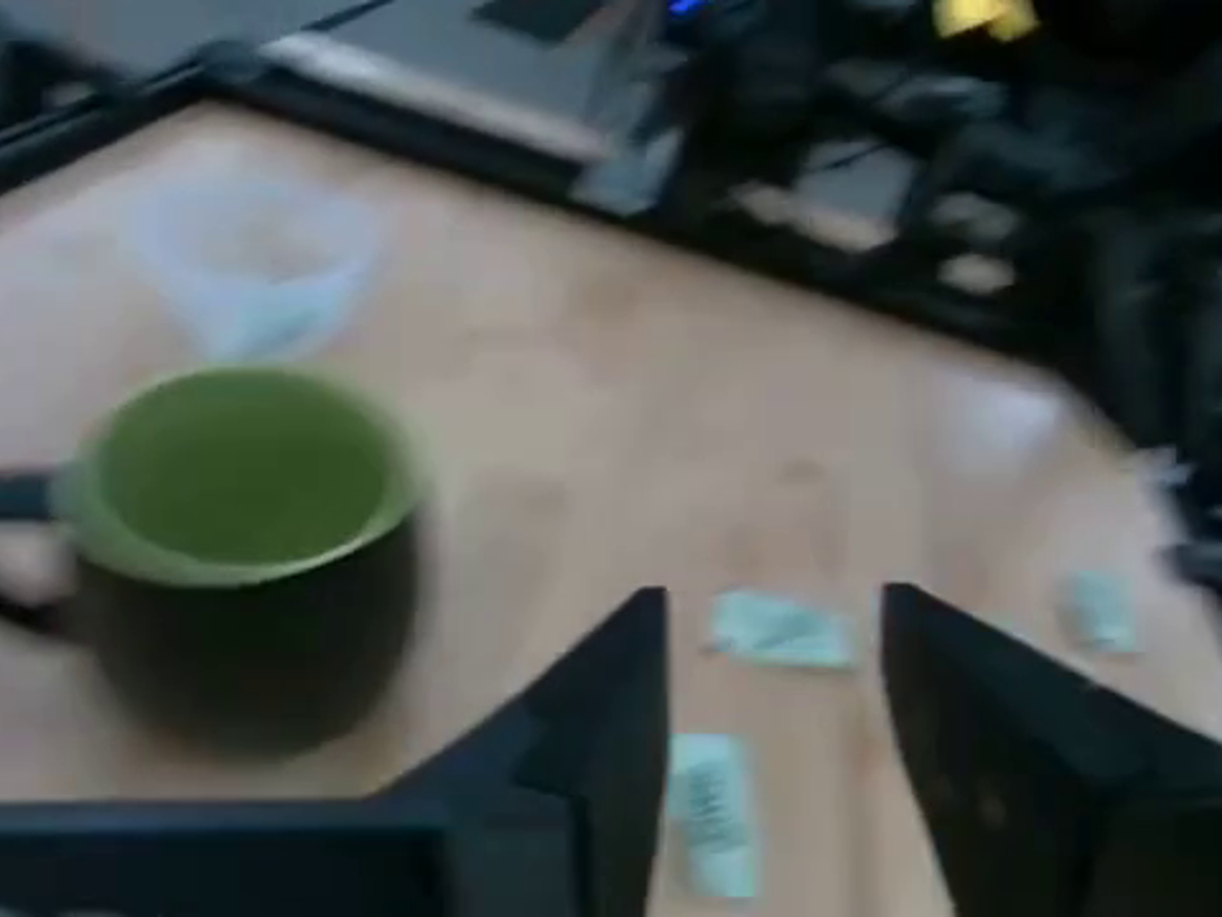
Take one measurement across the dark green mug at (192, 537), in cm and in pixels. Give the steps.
True size: about 9.7 cm
Endpoints: (104, 671), (301, 373)
Apparent size = sqrt((301 - 104)^2 + (671 - 373)^2) = 357 px
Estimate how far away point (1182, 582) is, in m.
0.48
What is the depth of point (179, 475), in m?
0.24
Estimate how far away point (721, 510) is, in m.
0.42
